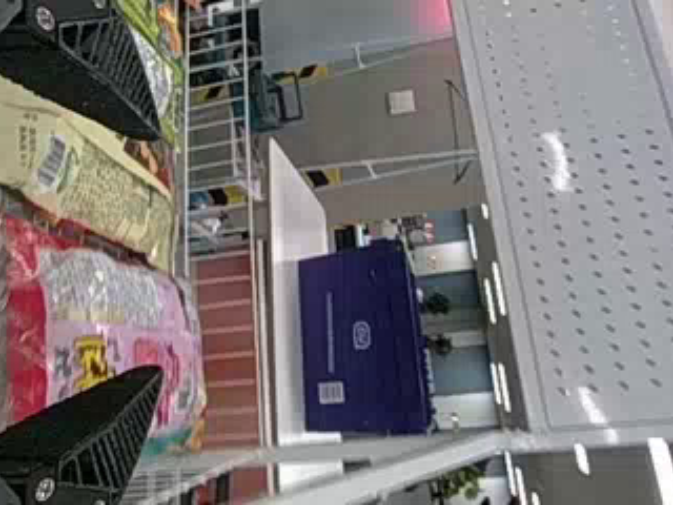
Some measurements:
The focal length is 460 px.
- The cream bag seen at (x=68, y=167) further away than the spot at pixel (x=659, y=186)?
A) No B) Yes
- A) No
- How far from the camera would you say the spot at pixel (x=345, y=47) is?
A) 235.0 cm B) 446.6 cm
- A) 235.0 cm
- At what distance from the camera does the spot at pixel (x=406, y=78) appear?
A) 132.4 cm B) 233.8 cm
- B) 233.8 cm
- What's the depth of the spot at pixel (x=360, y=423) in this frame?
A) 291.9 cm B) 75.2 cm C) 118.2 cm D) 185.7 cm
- C) 118.2 cm
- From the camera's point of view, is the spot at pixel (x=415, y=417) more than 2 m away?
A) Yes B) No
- B) No
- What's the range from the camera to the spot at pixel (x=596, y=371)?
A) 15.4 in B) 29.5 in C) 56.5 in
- A) 15.4 in
